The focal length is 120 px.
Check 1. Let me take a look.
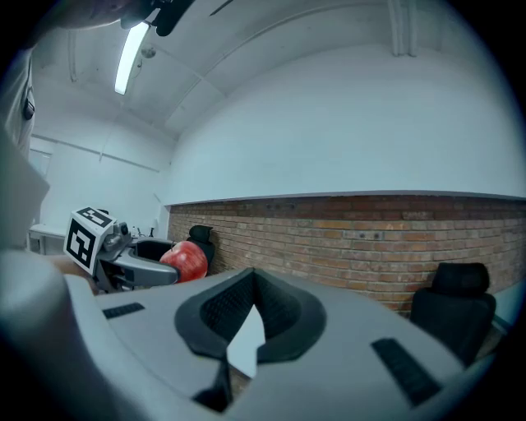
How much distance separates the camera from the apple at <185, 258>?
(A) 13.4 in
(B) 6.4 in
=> (B) 6.4 in
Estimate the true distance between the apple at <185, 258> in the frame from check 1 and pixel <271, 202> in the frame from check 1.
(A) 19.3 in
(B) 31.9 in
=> (B) 31.9 in
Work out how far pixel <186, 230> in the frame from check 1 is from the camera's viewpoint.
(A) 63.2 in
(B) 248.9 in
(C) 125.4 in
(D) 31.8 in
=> (A) 63.2 in
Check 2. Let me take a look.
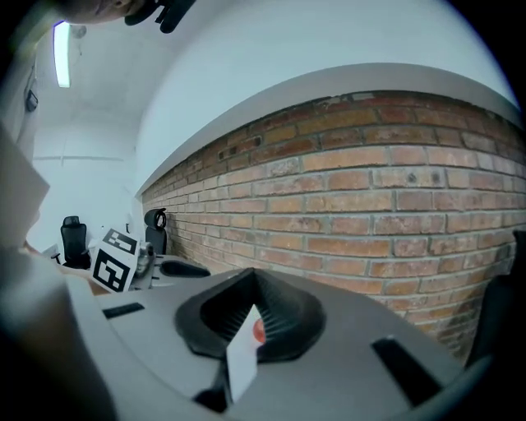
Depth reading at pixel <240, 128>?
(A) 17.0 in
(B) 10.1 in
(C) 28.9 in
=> (A) 17.0 in
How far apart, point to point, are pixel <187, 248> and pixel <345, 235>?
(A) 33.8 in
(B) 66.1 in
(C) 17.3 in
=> (A) 33.8 in
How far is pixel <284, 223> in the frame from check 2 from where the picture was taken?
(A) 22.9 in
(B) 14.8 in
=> (B) 14.8 in
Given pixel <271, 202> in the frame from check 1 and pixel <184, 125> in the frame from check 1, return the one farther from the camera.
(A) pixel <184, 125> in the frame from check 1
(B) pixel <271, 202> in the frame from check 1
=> (A) pixel <184, 125> in the frame from check 1
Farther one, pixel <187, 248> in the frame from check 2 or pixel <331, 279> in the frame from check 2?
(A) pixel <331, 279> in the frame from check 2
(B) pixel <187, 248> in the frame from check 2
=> (B) pixel <187, 248> in the frame from check 2
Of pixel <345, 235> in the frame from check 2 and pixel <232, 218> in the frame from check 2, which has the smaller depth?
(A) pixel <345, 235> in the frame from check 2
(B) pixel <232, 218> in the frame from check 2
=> (A) pixel <345, 235> in the frame from check 2
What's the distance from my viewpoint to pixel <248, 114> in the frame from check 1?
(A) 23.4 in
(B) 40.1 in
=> (B) 40.1 in
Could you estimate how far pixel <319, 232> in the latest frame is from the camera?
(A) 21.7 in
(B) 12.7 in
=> (B) 12.7 in
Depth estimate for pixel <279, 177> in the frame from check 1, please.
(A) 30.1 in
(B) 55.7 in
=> (A) 30.1 in
